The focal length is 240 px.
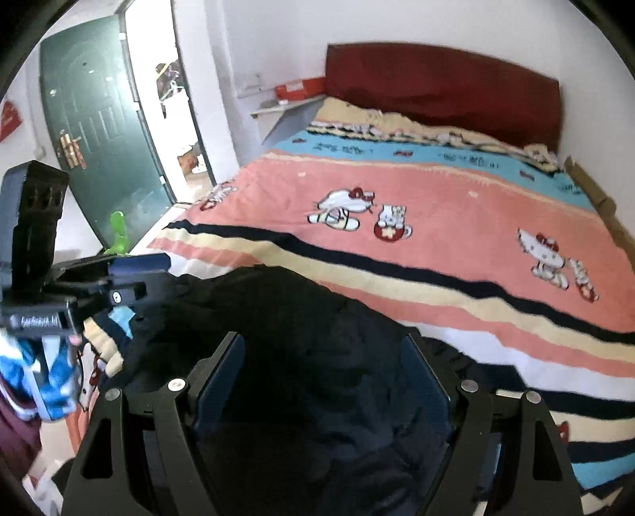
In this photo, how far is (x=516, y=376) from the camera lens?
250 mm

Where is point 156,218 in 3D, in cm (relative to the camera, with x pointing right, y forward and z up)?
(-145.7, 173.3, 46.4)

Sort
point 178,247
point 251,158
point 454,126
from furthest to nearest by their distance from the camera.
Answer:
point 251,158
point 454,126
point 178,247

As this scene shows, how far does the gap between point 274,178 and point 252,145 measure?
0.732 meters

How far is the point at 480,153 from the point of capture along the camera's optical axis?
2.735ft

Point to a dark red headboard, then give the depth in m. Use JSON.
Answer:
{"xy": [441, 87], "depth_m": 0.954}

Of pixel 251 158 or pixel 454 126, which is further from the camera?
pixel 251 158

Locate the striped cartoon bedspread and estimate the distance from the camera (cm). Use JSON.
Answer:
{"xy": [437, 222], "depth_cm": 53.3}

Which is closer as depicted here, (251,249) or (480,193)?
(251,249)

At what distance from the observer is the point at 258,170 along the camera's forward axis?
33.48 inches

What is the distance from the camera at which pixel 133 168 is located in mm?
1390

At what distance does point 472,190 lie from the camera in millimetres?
636

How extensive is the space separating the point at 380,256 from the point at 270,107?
122.7 centimetres

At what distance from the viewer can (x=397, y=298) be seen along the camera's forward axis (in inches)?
15.80

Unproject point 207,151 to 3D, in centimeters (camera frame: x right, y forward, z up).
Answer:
(-72.1, 126.1, 74.4)

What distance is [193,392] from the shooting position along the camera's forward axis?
6.9 centimetres

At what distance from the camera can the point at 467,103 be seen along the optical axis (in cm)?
93.9

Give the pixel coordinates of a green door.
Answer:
(99,131)

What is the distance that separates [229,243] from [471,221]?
58.1cm

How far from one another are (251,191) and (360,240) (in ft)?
1.344
